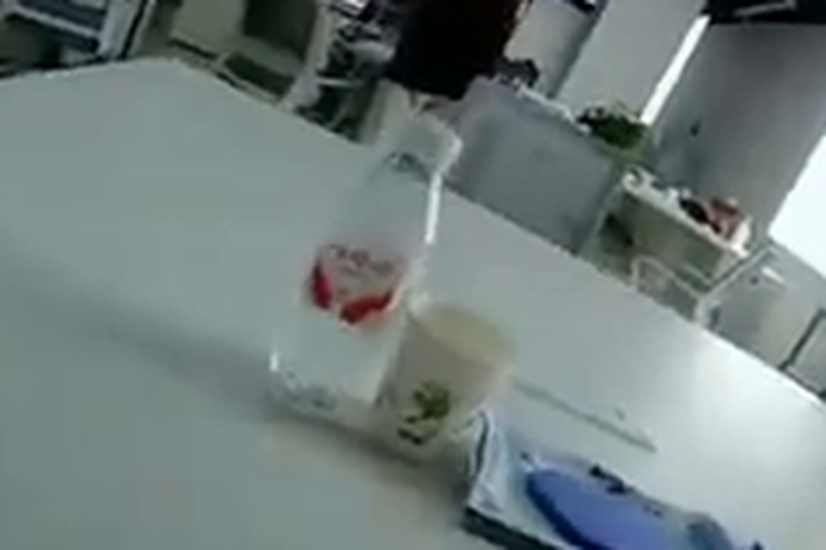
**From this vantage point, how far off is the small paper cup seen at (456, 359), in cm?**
Looks like 39.3 centimetres.

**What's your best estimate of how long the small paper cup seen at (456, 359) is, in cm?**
It's about 9.0 centimetres long.

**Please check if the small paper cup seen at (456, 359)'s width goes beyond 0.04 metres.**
yes

